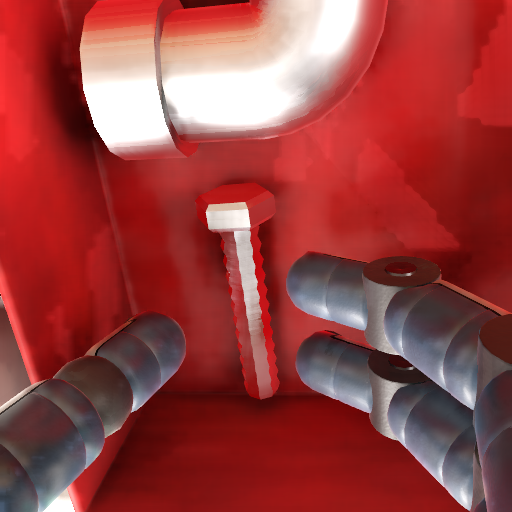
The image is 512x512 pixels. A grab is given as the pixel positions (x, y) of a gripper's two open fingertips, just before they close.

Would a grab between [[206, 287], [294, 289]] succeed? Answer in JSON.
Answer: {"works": true}

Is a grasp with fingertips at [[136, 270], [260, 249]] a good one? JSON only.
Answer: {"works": false, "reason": "blocked"}

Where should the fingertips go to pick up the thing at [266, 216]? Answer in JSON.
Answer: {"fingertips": [[196, 293], [310, 293]]}

